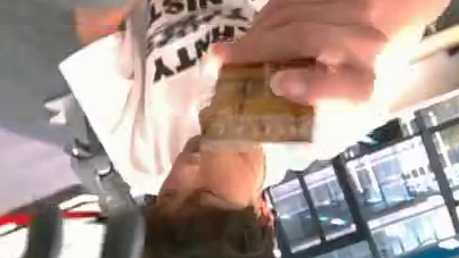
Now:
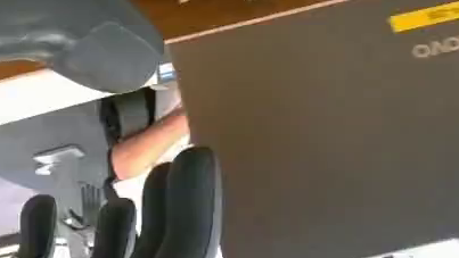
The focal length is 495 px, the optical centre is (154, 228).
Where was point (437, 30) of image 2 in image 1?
out of view
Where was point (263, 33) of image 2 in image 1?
out of view
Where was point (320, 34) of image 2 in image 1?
out of view
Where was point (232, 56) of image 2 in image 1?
out of view
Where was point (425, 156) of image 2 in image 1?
out of view
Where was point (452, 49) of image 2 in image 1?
out of view
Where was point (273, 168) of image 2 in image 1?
out of view
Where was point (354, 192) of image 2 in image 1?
out of view
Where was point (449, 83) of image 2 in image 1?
out of view
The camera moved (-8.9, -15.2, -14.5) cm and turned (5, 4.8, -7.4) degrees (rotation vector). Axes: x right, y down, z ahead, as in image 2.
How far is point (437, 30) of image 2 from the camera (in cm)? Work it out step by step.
Match in image 1: out of view, so can't triangulate
Estimated depth ≈ 31.9 cm
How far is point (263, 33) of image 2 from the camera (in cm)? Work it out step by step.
Match in image 1: out of view, so can't triangulate
Estimated depth ≈ 33.0 cm
